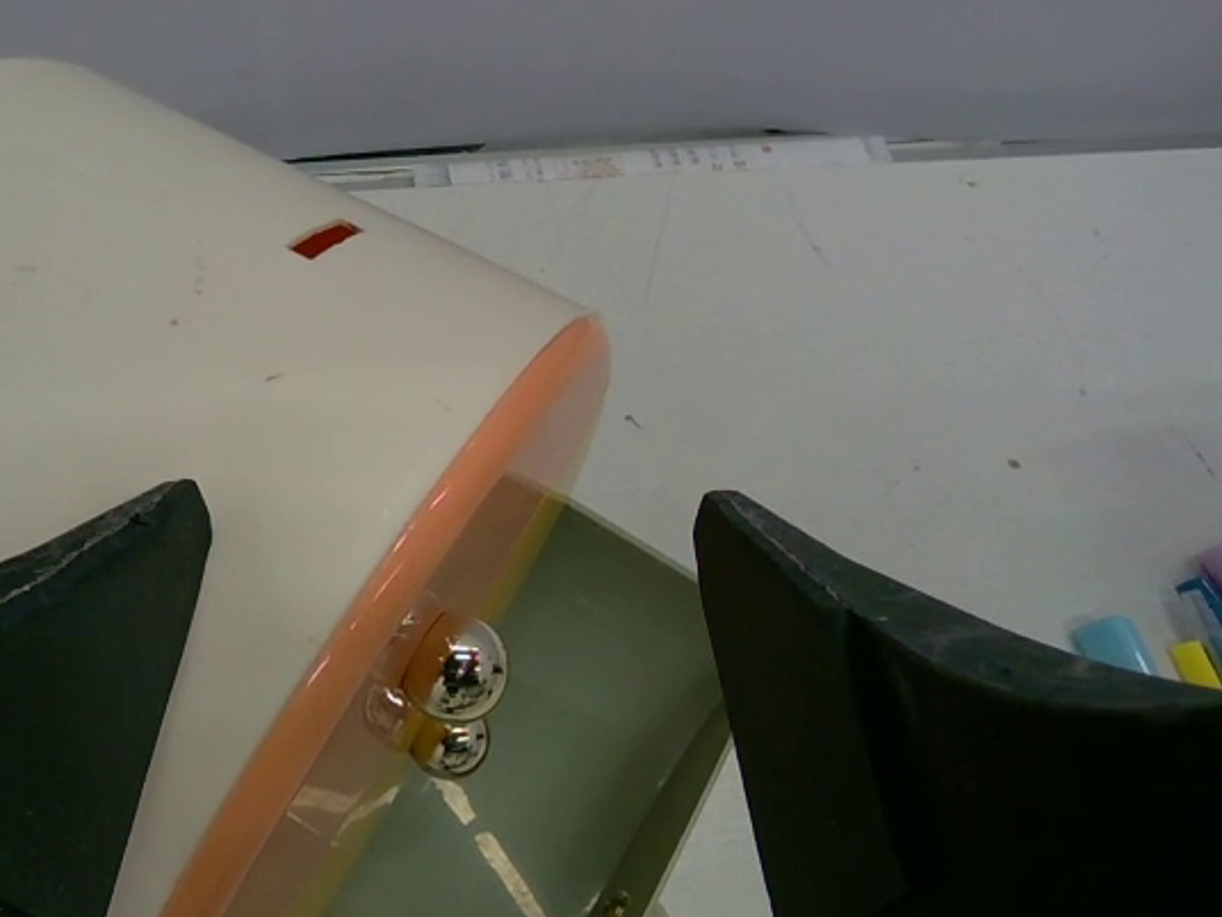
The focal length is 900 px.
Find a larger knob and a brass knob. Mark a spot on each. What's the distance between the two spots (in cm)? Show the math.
Larger knob: at (454, 678), depth ≈ 18.1 cm
Brass knob: at (447, 751), depth ≈ 24.1 cm
Gap across the image ≈ 3.8 cm
Depth gap = 24.1 − 18.1 = 6.0 cm
Total distance = √(gap across the image² + depth gap²) = √(3.8² + 6.0²) = 7.1 cm
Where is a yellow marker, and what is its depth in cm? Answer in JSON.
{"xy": [1193, 662], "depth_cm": 41.6}
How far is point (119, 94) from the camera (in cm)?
23.5
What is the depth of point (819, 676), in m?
0.10
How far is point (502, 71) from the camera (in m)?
0.52
